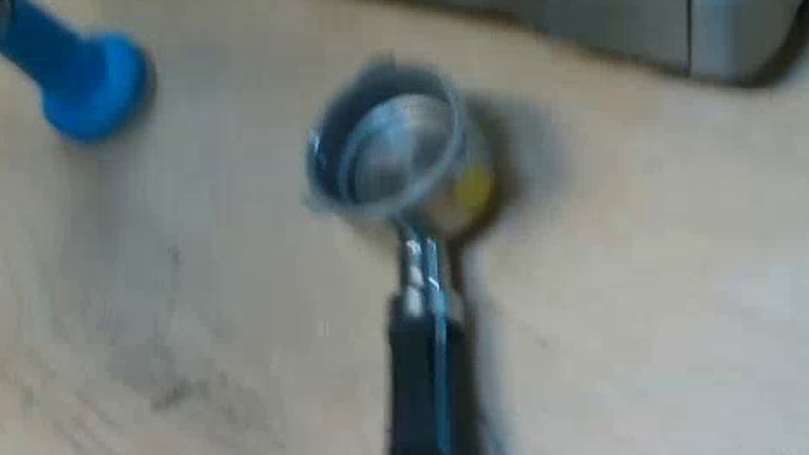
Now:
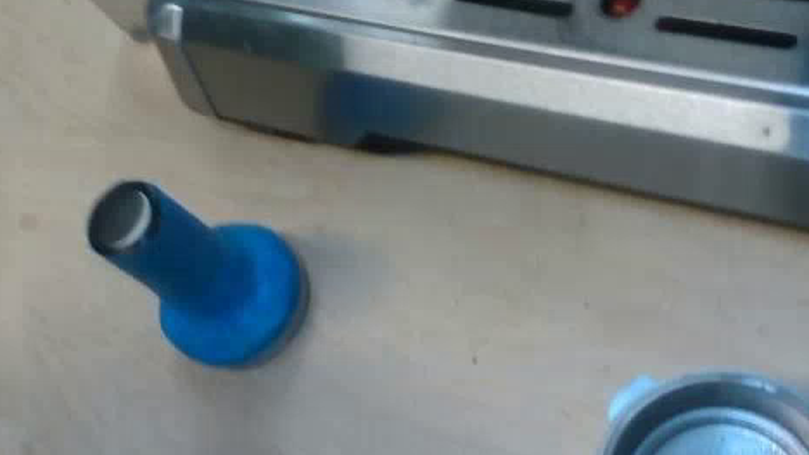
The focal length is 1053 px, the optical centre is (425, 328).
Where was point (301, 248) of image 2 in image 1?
[151, 55]
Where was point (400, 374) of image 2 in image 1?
[213, 142]
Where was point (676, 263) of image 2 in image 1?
[412, 51]
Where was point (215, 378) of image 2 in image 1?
[83, 152]
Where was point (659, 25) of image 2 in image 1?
out of view
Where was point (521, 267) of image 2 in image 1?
[306, 59]
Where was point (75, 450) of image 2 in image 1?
out of view
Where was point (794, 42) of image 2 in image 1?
out of view
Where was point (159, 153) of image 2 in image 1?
out of view
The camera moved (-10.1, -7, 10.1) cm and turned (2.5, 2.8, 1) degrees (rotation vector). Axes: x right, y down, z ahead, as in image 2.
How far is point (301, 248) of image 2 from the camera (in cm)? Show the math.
Match in image 1: (151, 55)
Lens distortion: small
Without the rotation = (151, 55) rotated by (-2.5, -2.8, -1) degrees = (94, 105)
Disparity in x = 94 - 301 = -207 px
Pixels from centre = 94 - 425 = -331 px
Depth = (focal length × move right - pixels from centre × move ahead) / disparity = (1053 × (-10.1) - (-331) × 10.1) / (-207) = (-10635.3 - (-3343.1)) / (-207) = -7292.2 / (-207) = 35.2 cm
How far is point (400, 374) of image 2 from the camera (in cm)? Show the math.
Match in image 1: (213, 142)
Lens distortion: small
Without the rotation = (213, 142) rotated by (-2.5, -2.8, -1) degrees = (158, 191)
Disparity in x = 158 - 400 = -242 px
Pixels from centre = 158 - 425 = -267 px
Depth = (focal length × move right - pixels from centre × move ahead) / disparity = (1053 × (-10.1) - (-267) × 10.1) / (-242) = (-10635.3 - (-2696.7)) / (-242) = -7938.6 / (-242) = 32.8 cm
